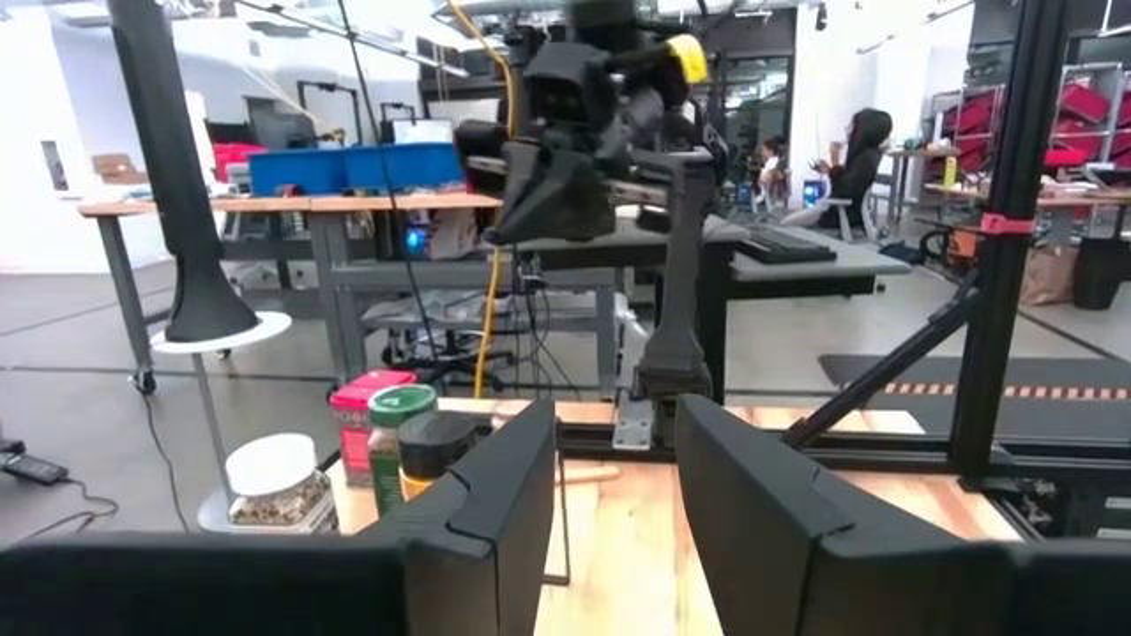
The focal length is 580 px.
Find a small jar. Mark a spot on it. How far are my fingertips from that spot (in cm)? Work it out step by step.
Where the fingertips would meet: pixel (623, 424), depth: about 11.0 cm
Small jar: pixel (437, 439), depth: about 32.2 cm
Forward = object depth - fingertip depth = 32.2 - 11.0 = 21.2 cm
Right of the fingertips: about -8.5 cm
Down from the fingertips: about 4.6 cm
Total distance = sqrt(forward^2 + right^2 + down^2) = sqrt(21.2^2 + (-8.5)^2 + 4.6^2) = 23.3 cm
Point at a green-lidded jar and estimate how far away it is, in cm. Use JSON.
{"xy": [407, 400], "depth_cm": 38.9}
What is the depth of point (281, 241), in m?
3.107
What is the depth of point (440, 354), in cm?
306.1
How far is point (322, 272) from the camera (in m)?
2.607
